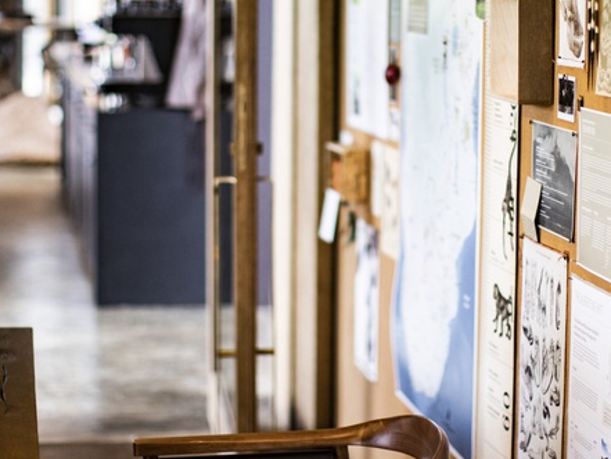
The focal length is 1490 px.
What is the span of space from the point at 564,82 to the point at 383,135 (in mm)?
1325

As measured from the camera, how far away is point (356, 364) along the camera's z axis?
4.52 metres

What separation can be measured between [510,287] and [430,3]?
0.82m

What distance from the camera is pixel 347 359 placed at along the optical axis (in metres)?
4.66

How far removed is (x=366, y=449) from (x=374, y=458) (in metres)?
0.12

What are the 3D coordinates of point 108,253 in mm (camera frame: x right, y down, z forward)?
(-951, 113, 7236)

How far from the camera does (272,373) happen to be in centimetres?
517

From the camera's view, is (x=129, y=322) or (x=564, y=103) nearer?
(x=564, y=103)

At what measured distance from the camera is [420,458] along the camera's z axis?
281 centimetres

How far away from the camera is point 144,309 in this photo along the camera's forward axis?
23.8 ft

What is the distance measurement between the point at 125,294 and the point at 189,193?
1.97 ft

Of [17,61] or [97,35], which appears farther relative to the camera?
[17,61]

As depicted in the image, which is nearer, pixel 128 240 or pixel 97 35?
pixel 128 240

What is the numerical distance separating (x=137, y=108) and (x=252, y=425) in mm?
2851

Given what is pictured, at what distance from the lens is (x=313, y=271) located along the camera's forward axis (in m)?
4.77

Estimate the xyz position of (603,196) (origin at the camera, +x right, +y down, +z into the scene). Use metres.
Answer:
(0.54, -0.06, 2.67)

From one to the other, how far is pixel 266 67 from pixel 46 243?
2.60m

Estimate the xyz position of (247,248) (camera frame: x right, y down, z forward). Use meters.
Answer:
(-0.18, 0.06, 4.61)

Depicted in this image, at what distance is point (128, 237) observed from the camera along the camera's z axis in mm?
7219

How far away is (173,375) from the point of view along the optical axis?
6.14 meters

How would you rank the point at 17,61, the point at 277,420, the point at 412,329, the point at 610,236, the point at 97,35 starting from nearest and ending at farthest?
1. the point at 610,236
2. the point at 412,329
3. the point at 277,420
4. the point at 97,35
5. the point at 17,61

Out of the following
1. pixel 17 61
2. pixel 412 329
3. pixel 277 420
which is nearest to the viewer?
pixel 412 329

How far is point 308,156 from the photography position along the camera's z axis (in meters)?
4.74
